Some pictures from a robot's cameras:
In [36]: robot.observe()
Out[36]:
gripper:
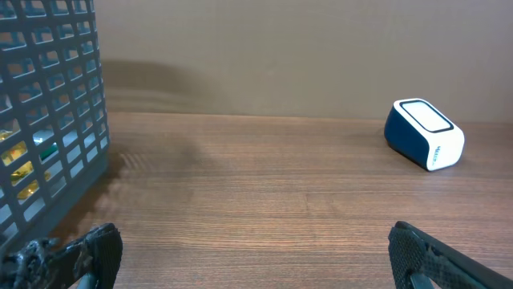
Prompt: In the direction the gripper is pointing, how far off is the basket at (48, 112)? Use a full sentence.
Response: Depth-wise, along the approach, the basket at (48, 112) lies in front of the fingers by 6.6 inches.

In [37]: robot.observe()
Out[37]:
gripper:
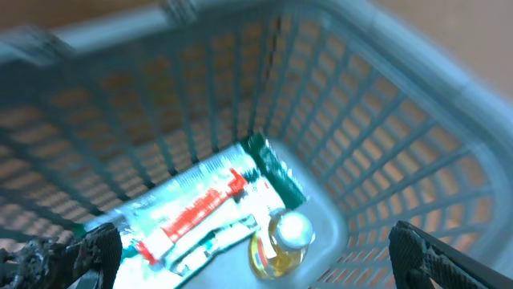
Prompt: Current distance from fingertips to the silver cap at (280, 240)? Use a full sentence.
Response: The straight-line distance between the gripper tips and the silver cap at (280, 240) is 5.3 inches.

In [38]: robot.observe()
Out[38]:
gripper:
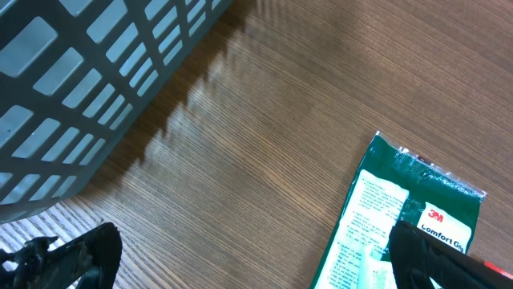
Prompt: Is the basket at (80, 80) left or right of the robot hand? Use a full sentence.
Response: To grasp the basket at (80, 80), the jaws have to slide left.

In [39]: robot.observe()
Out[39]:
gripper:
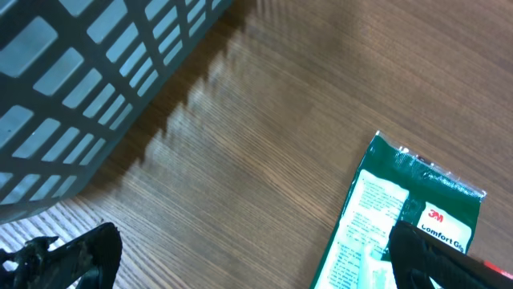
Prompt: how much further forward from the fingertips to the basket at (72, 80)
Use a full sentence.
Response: In the pointing direction, the distance still to close between the jaws and the basket at (72, 80) is 3.0 inches.

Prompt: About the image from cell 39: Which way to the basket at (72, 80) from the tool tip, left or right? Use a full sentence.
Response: To center on the basket at (72, 80), the arm must translate left.

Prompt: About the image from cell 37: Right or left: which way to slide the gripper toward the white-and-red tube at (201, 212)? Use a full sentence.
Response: To bring the tool in line with the white-and-red tube at (201, 212), nudge it left.

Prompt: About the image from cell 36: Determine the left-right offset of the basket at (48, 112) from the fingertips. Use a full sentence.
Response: The lateral move that lines the hand up with the basket at (48, 112) is 8.0 inches left.

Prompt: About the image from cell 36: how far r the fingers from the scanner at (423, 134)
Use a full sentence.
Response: From the fingertips, the distance to the scanner at (423, 134) comes to 17.3 inches.

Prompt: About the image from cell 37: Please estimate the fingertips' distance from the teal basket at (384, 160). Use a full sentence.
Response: The Euclidean distance from the gripper fingertips to the teal basket at (384, 160) is 9.4 inches.

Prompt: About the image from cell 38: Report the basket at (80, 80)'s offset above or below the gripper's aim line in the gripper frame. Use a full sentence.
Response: Measured in the wrist cam image, the basket at (80, 80)'s vertical distance from the end effector's aim line is 1.6 inches up.

